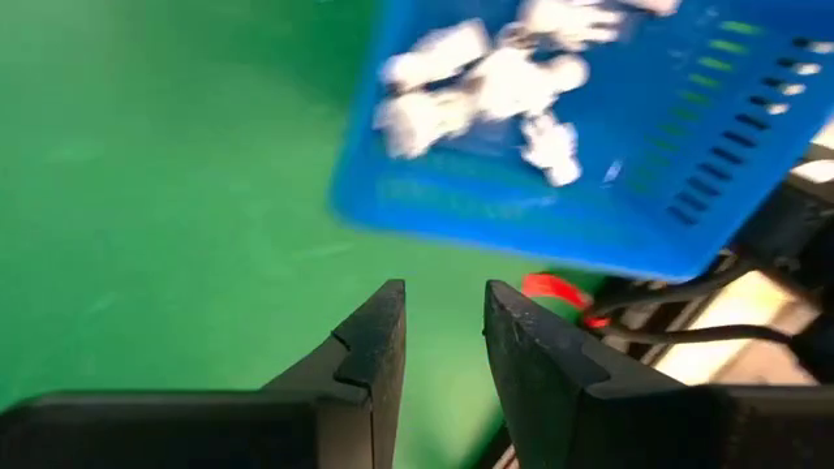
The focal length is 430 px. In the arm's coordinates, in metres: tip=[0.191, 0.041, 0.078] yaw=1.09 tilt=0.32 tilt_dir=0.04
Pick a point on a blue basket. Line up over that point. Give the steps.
Blue basket: at (678, 196)
Where the gripper would land: (432, 226)
Gap right in the image ≈ 0.109 m
Gap up in the image ≈ -0.012 m (measured parallel to the ground, though from here the point appears above the landing spot)
Image right, in the arm's axes = (cos(yaw), sin(yaw)) = (cos(1.09), sin(1.09)) = (0.462, 0.887)
Image up, in the arm's axes = (-sin(yaw), cos(yaw)) = (-0.887, 0.462)
Move = gap right × image right + gap up × image up = 0.109 × (0.462, 0.887) + (-0.012) × (-0.887, 0.462) = (0.061, 0.091) m
Target = tip + move = (0.191, 0.041) + (0.061, 0.091) = (0.252, 0.132) m
Length of the move = √(0.061² + 0.091²) = 0.110 m
Lined up before the move (within 0.02 m)? 0.110 ≥ 0.02, so no
